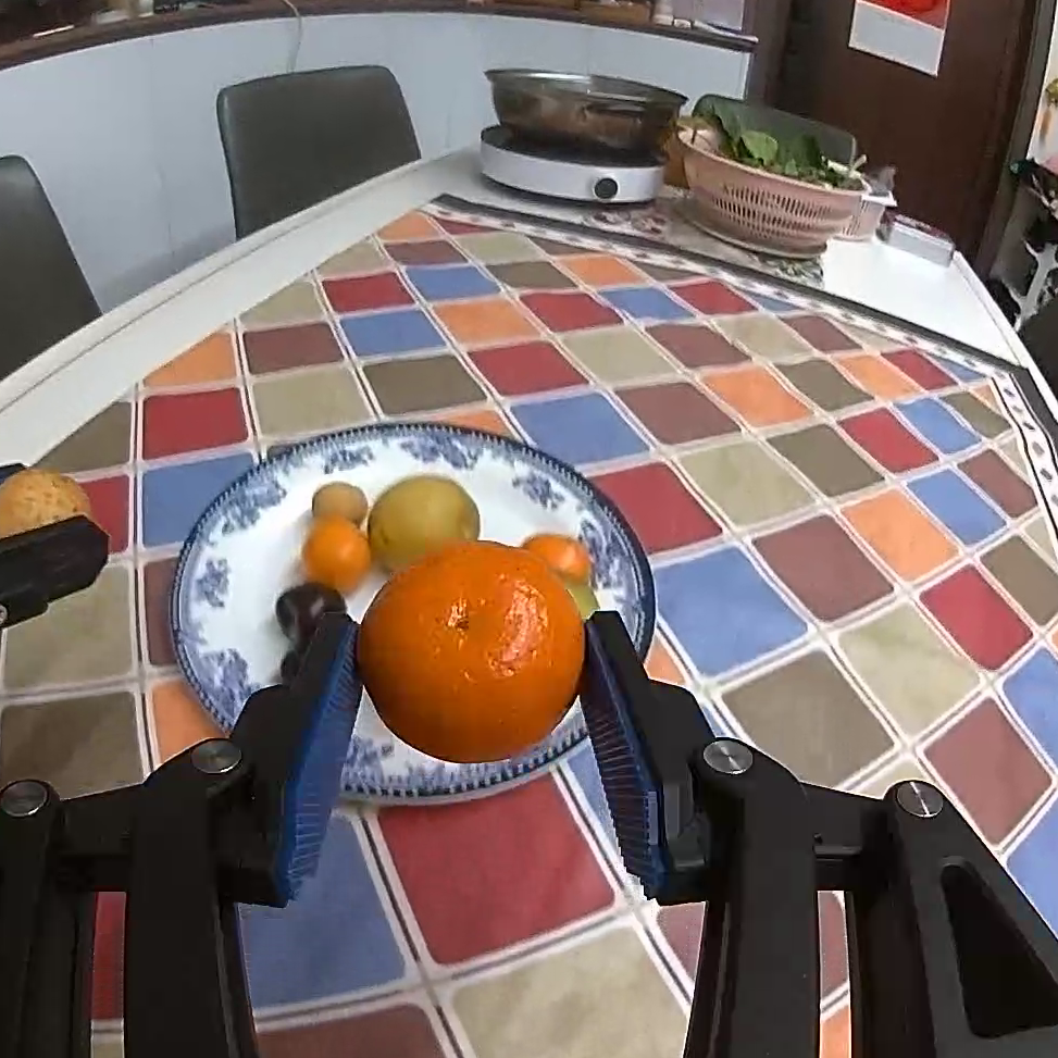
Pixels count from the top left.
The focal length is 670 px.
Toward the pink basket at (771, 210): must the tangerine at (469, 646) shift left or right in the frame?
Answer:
right
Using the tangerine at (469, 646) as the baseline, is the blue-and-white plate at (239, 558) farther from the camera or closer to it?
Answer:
farther
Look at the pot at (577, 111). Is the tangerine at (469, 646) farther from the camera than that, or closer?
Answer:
closer
